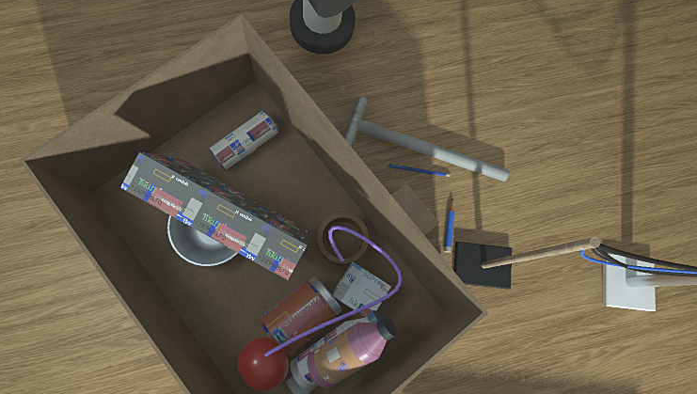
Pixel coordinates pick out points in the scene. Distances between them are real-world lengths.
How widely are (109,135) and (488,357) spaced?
0.78 meters

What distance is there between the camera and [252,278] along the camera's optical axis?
88.6 cm

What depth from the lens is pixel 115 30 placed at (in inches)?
38.34

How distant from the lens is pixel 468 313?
29.21 inches

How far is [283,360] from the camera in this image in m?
0.74

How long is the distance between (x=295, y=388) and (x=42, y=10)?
91.0 cm

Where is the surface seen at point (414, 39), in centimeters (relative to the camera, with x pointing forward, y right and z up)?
(102.4, 14.0, 33.5)

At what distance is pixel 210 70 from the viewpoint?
2.707ft

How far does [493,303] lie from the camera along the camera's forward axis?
36.07 inches

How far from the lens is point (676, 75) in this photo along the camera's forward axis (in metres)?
1.06

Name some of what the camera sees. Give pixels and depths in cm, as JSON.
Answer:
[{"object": "box", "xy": [360, 289], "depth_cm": 83.2}, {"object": "can", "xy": [244, 140], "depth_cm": 88.9}]

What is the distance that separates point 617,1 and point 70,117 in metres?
1.20

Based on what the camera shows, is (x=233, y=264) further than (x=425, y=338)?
Yes

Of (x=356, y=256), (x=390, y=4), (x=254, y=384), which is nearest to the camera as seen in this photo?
(x=254, y=384)

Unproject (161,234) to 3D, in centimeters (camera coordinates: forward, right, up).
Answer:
(88.9, -35.5, -7.2)

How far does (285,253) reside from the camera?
2.224 ft

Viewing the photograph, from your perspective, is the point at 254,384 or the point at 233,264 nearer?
the point at 254,384

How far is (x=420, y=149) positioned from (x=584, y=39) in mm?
461
